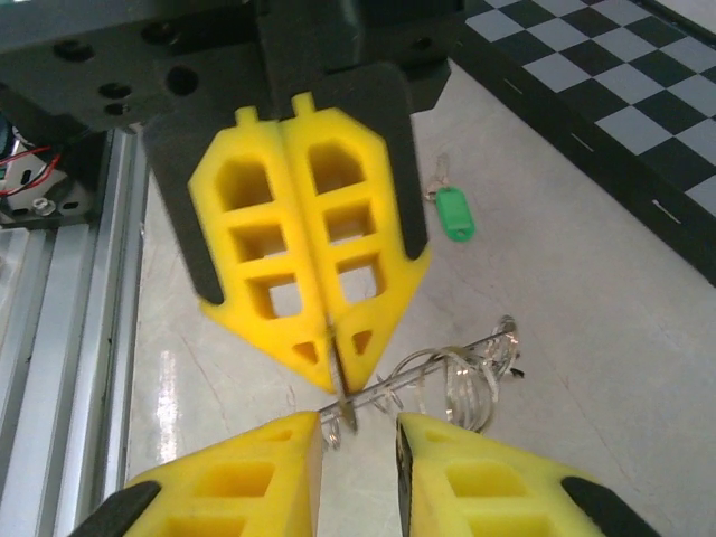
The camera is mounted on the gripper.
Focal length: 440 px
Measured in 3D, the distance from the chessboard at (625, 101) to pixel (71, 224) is 430 millimeters.
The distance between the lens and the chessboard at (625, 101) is 338 millimeters.
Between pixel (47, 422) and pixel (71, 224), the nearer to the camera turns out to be pixel (47, 422).
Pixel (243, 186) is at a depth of 91 millimeters.
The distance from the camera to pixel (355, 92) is 85 millimeters.
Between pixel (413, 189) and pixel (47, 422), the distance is 263 millimeters.
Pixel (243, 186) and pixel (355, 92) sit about 29 millimeters from each other.
